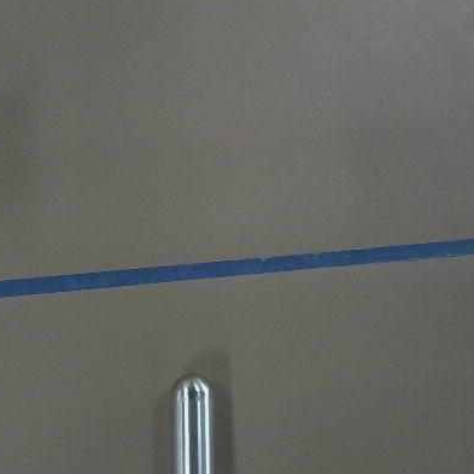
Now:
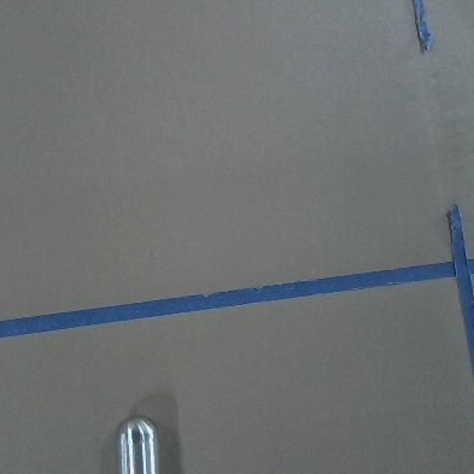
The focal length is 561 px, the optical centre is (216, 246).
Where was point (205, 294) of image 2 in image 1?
[262, 258]
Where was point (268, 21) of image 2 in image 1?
out of view
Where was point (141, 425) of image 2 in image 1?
[197, 383]
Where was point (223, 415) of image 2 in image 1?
[276, 378]
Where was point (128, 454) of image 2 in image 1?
[183, 410]
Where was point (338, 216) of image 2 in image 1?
[397, 186]
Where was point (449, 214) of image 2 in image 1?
out of view
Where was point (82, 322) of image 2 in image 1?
[140, 280]
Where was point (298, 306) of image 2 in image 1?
[354, 274]
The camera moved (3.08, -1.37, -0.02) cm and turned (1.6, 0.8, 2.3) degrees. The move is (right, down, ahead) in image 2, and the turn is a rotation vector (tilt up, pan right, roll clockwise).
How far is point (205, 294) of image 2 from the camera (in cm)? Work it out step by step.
Match in image 1: (262, 258)
Lens distortion: small
Without the rotation = (262, 258) rotated by (-1.6, -0.8, -2.3) degrees = (255, 272)
Shift in x = 255 − 205 = 50 px
Pixels from centre = 255 − 216 = 39 px
Depth = (focal length × move right − pixels from centre × move ahead) ÷ shift = (561 × 3.08 − 39 × (-0.02)) ÷ 50 = (1727.88 − (-0.78)) ÷ 50 = 1728.66 ÷ 50 = 34.6 cm
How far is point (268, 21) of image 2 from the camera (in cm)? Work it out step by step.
Match in image 1: out of view, so can't triangulate
Estimated depth ≈ 36.9 cm
